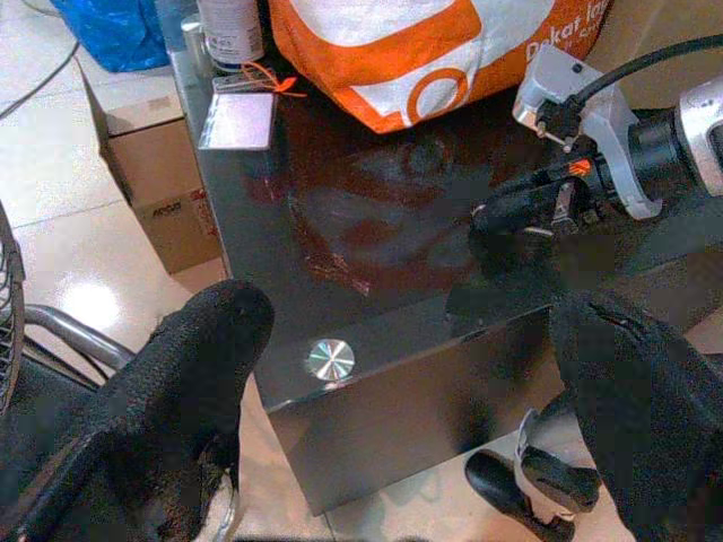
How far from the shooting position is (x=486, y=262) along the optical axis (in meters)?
0.34

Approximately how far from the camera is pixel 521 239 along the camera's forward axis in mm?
352

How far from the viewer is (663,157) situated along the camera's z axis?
0.788 ft

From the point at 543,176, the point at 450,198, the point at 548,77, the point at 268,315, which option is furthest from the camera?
the point at 450,198

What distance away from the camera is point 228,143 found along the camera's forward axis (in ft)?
1.30

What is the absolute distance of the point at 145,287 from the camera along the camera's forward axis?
975 millimetres

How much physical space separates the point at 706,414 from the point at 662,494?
14 millimetres

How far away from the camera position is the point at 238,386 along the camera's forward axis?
0.288ft

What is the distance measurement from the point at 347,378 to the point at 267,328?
195mm

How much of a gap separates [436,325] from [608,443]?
0.763 feet

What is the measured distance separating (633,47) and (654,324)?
422 mm

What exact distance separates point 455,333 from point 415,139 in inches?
7.62

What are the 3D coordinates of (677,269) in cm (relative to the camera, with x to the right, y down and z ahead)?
(25.4, -0.6, 36.2)

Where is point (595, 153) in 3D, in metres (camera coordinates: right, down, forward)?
(0.135, -0.072, 0.260)

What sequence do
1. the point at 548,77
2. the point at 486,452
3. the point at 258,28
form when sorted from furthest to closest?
the point at 486,452
the point at 258,28
the point at 548,77

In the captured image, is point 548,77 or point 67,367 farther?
point 67,367

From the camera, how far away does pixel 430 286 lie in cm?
32.7

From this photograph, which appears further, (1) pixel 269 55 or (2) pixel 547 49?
(1) pixel 269 55

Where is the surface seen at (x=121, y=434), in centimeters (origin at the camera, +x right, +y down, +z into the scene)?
(-3.1, 2.0, 5.8)

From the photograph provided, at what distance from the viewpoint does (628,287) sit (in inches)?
13.68

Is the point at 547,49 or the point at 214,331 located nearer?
the point at 214,331

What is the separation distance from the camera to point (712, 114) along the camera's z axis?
8.70 inches
